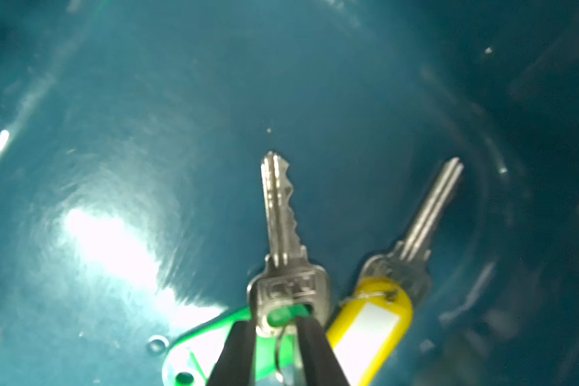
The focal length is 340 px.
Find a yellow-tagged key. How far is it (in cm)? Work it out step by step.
Location: (368, 329)
Edges: (372, 257), (429, 288)
Size in pixels = sqrt((429 - 372)^2 + (288 - 257)^2) = 65 px
True size ≈ 2.2 cm
Distance from the camera = focal length * true size / size in pixels = 340 * 2.2 / 65 = 11.5 cm
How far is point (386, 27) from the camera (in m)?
0.096
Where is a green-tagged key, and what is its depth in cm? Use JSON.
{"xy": [194, 352], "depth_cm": 10.7}
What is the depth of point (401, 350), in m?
0.113
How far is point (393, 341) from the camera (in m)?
0.110
